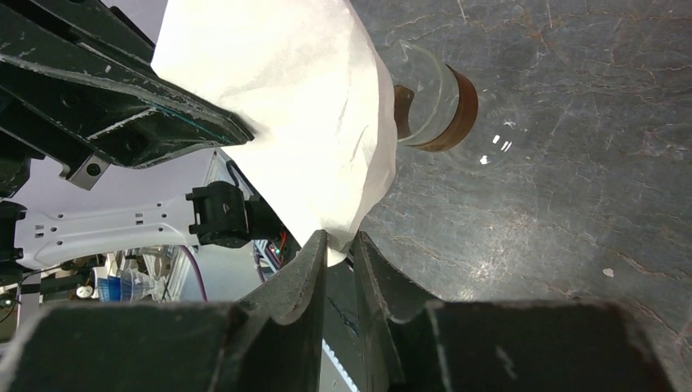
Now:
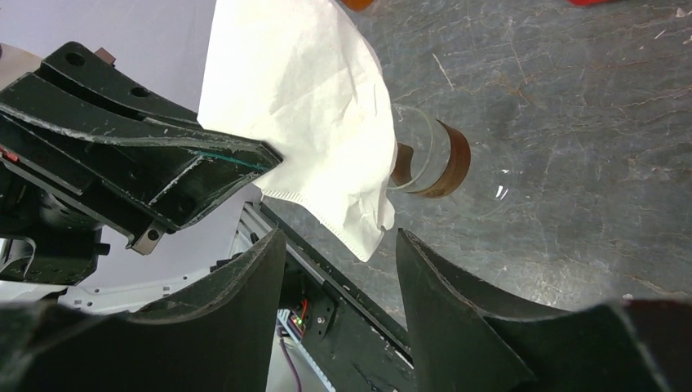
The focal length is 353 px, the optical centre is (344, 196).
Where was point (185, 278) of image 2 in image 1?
[159, 205]
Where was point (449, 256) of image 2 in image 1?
[435, 208]
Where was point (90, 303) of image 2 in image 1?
[54, 228]
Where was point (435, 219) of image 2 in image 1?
[426, 167]
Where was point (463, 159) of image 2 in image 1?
[469, 115]
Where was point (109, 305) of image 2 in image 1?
[76, 231]
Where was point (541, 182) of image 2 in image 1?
[545, 144]
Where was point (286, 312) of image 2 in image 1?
[264, 241]
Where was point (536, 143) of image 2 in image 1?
[548, 99]
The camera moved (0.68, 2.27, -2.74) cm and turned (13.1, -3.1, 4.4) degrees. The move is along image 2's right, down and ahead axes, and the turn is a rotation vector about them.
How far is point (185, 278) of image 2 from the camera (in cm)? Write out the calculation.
Match in image 1: (159, 205)
Lens distortion: small
Without the rotation = (159, 205) rotated by (-13.1, 3.1, -4.4) degrees = (181, 300)
Disparity in y = 300 − 278 = 22 px
Pixels from centre = 300 − 196 = 104 px
Depth = (focal length × move down − pixels from centre × move ahead) / disparity = (353 × 2.27 − 104 × (-2.74)) / 22 = (801.31 − (-284.96)) / 22 = 1086.27 / 22 = 49.4 cm
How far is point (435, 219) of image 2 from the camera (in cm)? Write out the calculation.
Match in image 1: (426, 167)
Lens distortion: small
Without the rotation = (426, 167) rotated by (-13.1, 3.1, -4.4) degrees = (448, 241)
Disparity in y = 241 − 219 = 22 px
Pixels from centre = 241 − 196 = 45 px
Depth = (focal length × move down − pixels from centre × move ahead) / disparity = (353 × 2.27 − 45 × (-2.74)) / 22 = (801.31 − (-123.3)) / 22 = 924.61 / 22 = 42.0 cm
